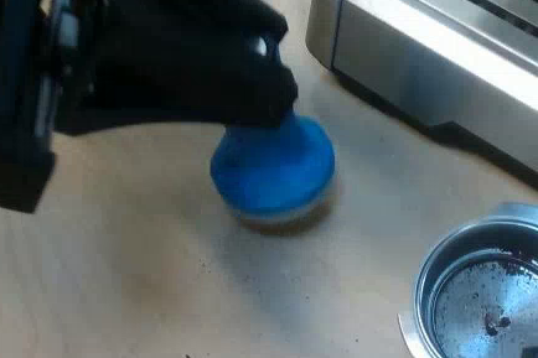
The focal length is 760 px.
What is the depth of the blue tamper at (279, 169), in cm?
31.1
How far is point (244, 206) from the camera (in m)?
0.303
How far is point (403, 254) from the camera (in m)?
0.318
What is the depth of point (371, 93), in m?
0.360
